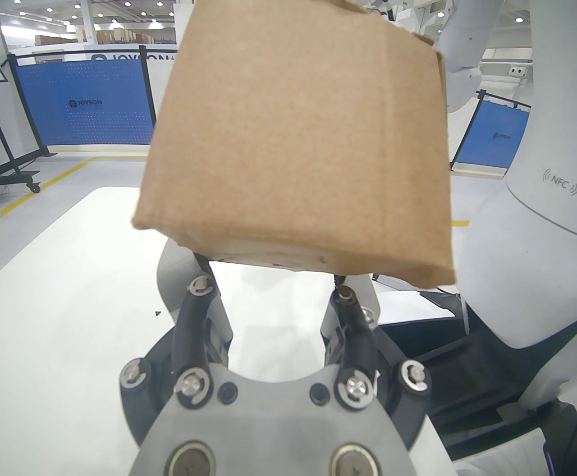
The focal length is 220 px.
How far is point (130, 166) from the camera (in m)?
2.467
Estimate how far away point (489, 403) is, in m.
0.452
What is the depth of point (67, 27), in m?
3.095
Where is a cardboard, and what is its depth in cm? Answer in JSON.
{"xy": [299, 146], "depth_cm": 5.6}
